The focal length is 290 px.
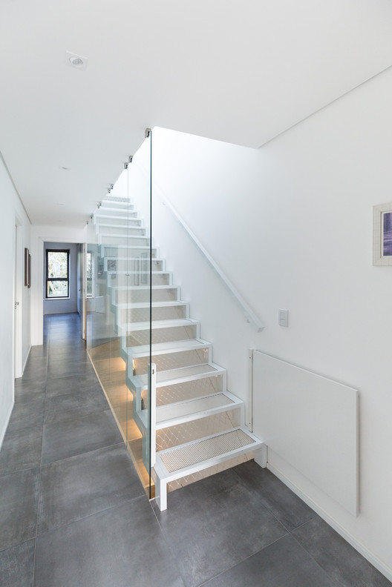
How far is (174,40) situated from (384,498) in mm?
2254

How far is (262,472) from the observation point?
2115mm

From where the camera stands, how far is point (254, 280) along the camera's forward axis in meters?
2.26

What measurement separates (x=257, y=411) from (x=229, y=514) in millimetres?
675

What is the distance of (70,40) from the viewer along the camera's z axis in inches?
47.7

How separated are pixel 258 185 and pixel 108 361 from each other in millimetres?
2398

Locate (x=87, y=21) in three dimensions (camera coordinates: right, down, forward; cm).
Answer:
(-41, -103, 111)

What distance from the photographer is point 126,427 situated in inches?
95.0

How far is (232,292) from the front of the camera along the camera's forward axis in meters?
2.36

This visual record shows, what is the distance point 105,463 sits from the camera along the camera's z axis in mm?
2193

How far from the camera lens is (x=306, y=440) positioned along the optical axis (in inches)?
69.0

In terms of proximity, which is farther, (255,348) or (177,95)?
(255,348)

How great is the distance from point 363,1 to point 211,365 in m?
2.49

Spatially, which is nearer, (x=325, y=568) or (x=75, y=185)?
(x=325, y=568)

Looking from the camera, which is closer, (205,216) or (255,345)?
(255,345)

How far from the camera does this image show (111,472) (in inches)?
82.6

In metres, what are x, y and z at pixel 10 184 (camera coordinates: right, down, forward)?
(-1.93, -1.14, 3.05)

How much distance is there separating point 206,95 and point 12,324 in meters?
2.88

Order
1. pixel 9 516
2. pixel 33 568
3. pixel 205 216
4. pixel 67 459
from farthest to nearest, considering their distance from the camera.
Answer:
pixel 205 216 > pixel 67 459 > pixel 9 516 > pixel 33 568

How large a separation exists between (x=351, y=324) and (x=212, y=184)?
72.5 inches

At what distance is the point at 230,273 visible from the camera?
254 cm

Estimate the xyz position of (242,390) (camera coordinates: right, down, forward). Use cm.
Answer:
(38, 81, 242)

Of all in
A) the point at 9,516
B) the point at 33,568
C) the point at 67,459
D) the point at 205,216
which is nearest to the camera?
the point at 33,568
